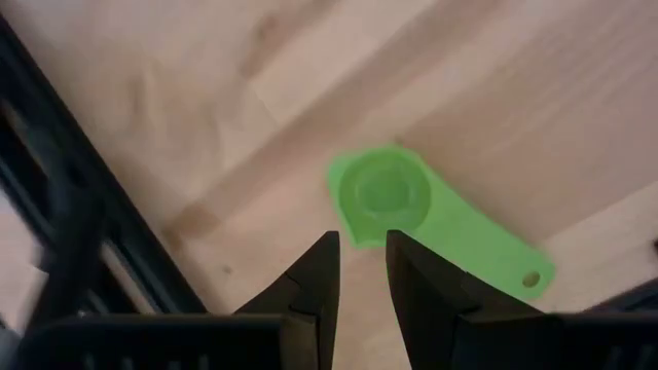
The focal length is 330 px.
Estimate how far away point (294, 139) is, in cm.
21.2
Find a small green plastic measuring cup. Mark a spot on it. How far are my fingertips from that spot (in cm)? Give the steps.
Where the fingertips would meet: pixel (362, 246), depth ≈ 11.0 cm
Small green plastic measuring cup: pixel (392, 195), depth ≈ 20.1 cm
Forward = object depth - fingertip depth = 20.1 - 11.0 = 9.1 cm
Right of the fingertips ≈ 2.7 cm
Down from the fingertips ≈ -1.4 cm
Total distance = sqrt(forward^2 + right^2 + down^2) = sqrt(9.1^2 + 2.7^2 + (-1.4)^2) = 9.6 cm
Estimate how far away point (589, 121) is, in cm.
17.2
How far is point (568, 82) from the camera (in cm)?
17.2
